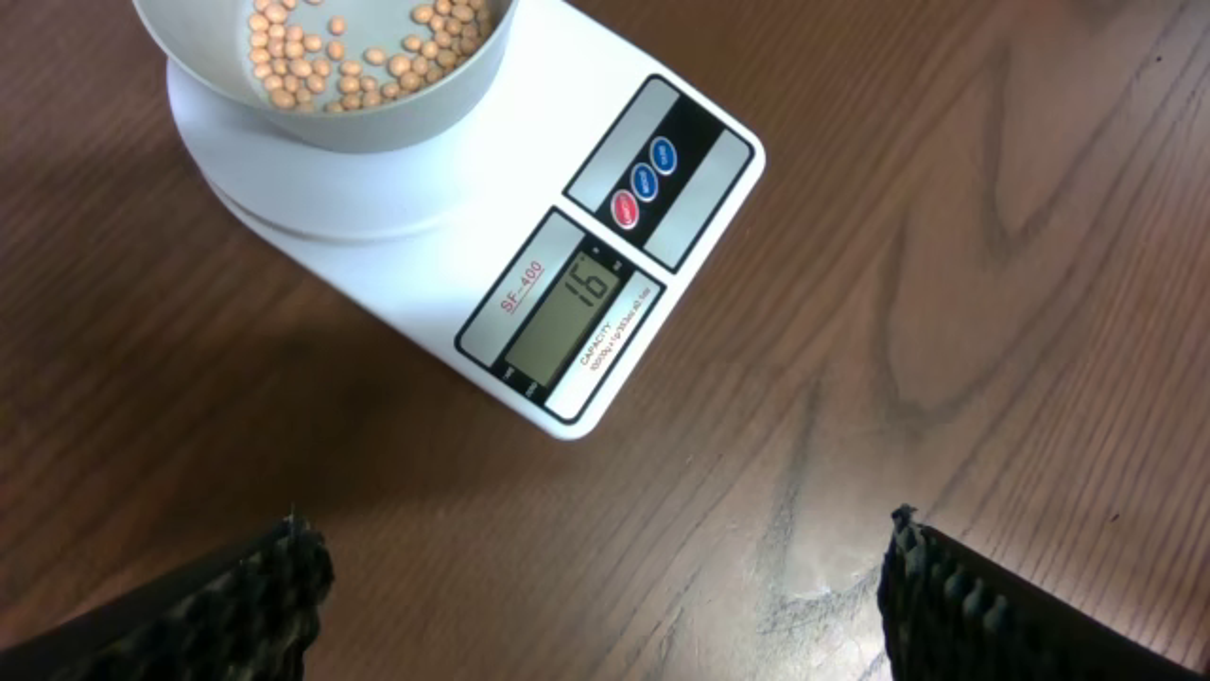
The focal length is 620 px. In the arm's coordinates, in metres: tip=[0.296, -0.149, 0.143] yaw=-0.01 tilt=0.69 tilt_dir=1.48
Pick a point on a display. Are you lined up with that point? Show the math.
Display: pixel (581, 294)
Where the gripper would land if lowered vertically: (582, 512)
Gap right in the picture ≈ -0.003 m
Gap up in the picture ≈ 0.083 m
Picture right, in the arm's axes = (cos(yaw), sin(yaw)) = (cos(-0.01), sin(-0.01)) = (1.000, -0.010)
Picture up, in the arm's axes = (-sin(yaw), cos(yaw)) = (0.010, 1.000)
Move = gap right · picture right + gap up · picture up = -0.003 · (1.000, -0.010) + 0.083 · (0.010, 1.000) = (-0.002, 0.083) m
Target = tip + move = (0.296, -0.149) + (-0.002, 0.083) = (0.294, -0.066) m
Distance to move = √((-0.002)² + 0.083²) = 0.083 m
Lined up (within 0.02 m)? 0.083 ≥ 0.02, so no
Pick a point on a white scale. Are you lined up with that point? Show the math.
White scale: pixel (518, 235)
Where the gripper would land if lowered vertically: (582, 512)
Gap right in the picture ≈ -0.027 m
Gap up in the picture ≈ 0.105 m
Picture right, in the arm's axes = (cos(yaw), sin(yaw)) = (cos(-0.01), sin(-0.01)) = (1.000, -0.010)
Picture up, in the arm's axes = (-sin(yaw), cos(yaw)) = (0.010, 1.000)
Move = gap right · picture right + gap up · picture up = -0.027 · (1.000, -0.010) + 0.105 · (0.010, 1.000) = (-0.026, 0.105) m
Target = tip + move = (0.296, -0.149) + (-0.026, 0.105) = (0.270, -0.044) m
Distance to move = √((-0.026)² + 0.105²) = 0.108 m
Lined up (within 0.02 m)? 0.108 ≥ 0.02, so no
